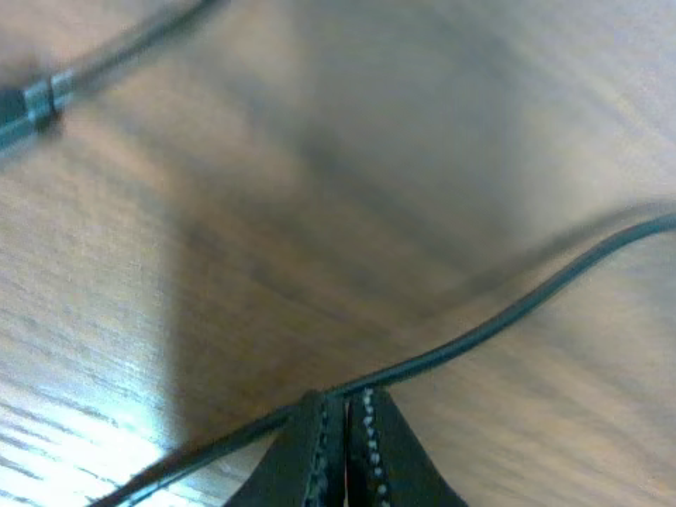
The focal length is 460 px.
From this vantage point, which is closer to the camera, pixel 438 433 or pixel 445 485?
pixel 445 485

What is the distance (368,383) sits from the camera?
135 millimetres

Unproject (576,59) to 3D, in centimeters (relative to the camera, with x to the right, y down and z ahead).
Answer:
(8.3, -6.7, 15.6)

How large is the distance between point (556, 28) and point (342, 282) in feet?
0.378

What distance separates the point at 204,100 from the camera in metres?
0.130

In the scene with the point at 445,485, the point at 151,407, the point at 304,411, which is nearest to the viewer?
the point at 445,485

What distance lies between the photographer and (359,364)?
0.134 metres

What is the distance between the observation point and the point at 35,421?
0.116 meters

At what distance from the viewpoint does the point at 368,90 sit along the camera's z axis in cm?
14.0

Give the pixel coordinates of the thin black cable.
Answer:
(528, 304)

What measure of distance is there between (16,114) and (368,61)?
0.322 feet

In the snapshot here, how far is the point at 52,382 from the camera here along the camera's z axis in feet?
0.387

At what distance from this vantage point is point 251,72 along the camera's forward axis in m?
0.133

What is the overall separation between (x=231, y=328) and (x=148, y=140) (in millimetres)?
57

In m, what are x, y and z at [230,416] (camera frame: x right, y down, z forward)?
(-0.030, 0.045, 0.126)

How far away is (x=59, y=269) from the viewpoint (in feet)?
0.393

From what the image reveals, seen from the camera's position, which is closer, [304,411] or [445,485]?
[445,485]

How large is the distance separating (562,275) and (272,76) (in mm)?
112
